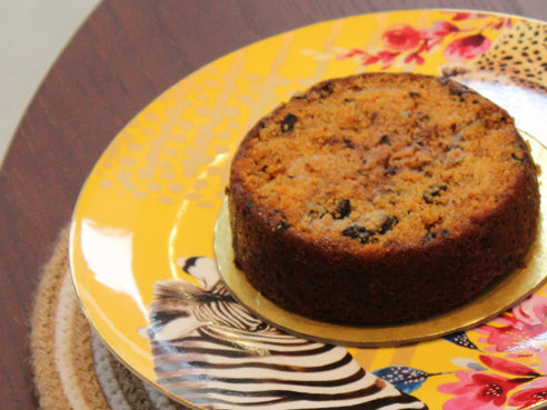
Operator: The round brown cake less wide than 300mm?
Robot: yes
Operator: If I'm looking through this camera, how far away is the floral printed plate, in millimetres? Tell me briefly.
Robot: About 697mm from the camera.
